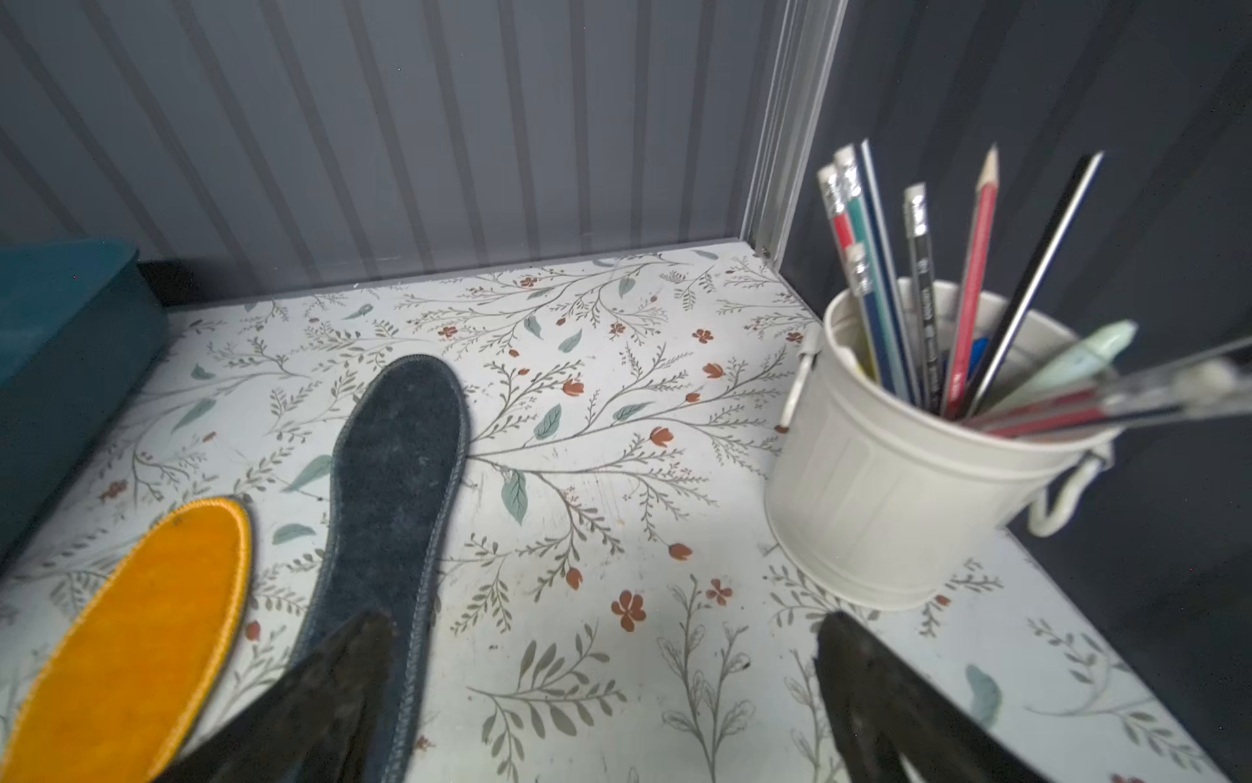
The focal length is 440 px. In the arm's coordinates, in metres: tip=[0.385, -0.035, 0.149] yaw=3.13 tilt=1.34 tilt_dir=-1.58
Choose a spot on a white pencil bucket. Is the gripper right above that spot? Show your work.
White pencil bucket: pixel (893, 487)
Going straight down, the gripper lands at: (614, 776)
Offset right in the picture ~ 0.108 m
Offset up in the picture ~ 0.065 m
Picture right, in the arm's axes = (cos(yaw), sin(yaw)) = (cos(3.13), sin(3.13)) = (-1.000, 0.012)
Picture up, in the arm's axes = (-sin(yaw), cos(yaw)) = (-0.012, -1.000)
Move = offset right * picture right + offset up * picture up = 0.108 * (-1.000, 0.012) + 0.065 * (-0.012, -1.000) = (-0.109, -0.064) m
Target = tip + move = (0.385, -0.035) + (-0.109, -0.064) = (0.276, -0.099) m
Length of the move = sqrt((-0.109)**2 + (-0.064)**2) = 0.126 m
Lined up (within 0.02 m)? 0.126 >= 0.02, so no
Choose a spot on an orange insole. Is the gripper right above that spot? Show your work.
Orange insole: pixel (119, 691)
Going straight down, the gripper lands at: (614, 776)
Offset right in the picture ~ -0.212 m
Offset up in the picture ~ 0.024 m
Picture right, in the arm's axes = (cos(yaw), sin(yaw)) = (cos(3.13), sin(3.13)) = (-1.000, 0.012)
Picture up, in the arm's axes = (-sin(yaw), cos(yaw)) = (-0.012, -1.000)
Move = offset right * picture right + offset up * picture up = -0.212 * (-1.000, 0.012) + 0.024 * (-0.012, -1.000) = (0.212, -0.027) m
Target = tip + move = (0.385, -0.035) + (0.212, -0.027) = (0.597, -0.062) m
Length of the move = sqrt(0.212**2 + (-0.027)**2) = 0.214 m
Lined up (within 0.02 m)? 0.214 >= 0.02, so no
